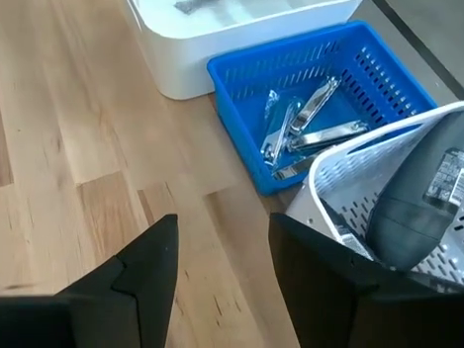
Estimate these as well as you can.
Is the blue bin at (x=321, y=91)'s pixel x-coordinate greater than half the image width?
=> Yes.
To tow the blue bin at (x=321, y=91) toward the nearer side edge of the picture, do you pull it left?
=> No.
